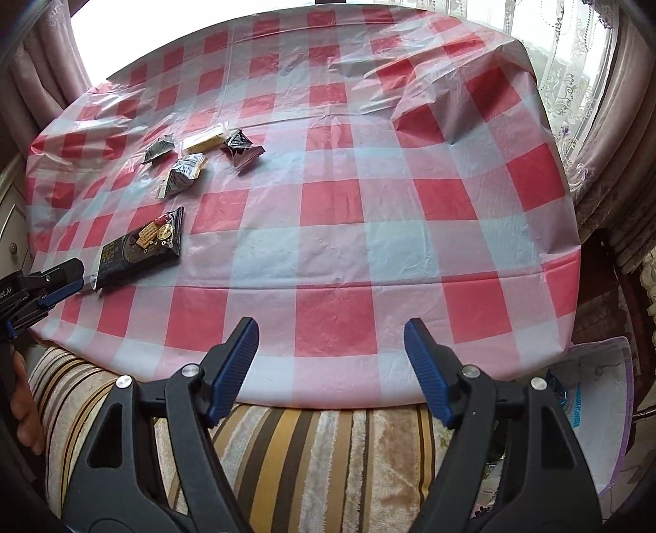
**Question:** Is distance camera to the spot at 483,110 smaller than 20 in? (Y/N)
**Answer:** Y.

**Question:** Which is further into the scene, the spot at 452,324 or the spot at 284,48?
**Answer:** The spot at 284,48.

**Question:** Please tell me the depth of the spot at 118,211 as seen from the camera.
**Answer:** 10.1 in.

**Question:** So how far away from us is the spot at 352,203 in this picture?
**Answer:** 9.0 in.

**Question:** From the camera's point of view, how much farther is the spot at 207,254 than the spot at 355,325?
**Answer:** 1.5 in.

**Question:** The spot at 284,48 is how far from the spot at 483,110?
**Answer:** 14.5 in.

**Question:** Could you work out the distance between the spot at 452,324 and the spot at 355,325?
**Answer:** 2.8 in.

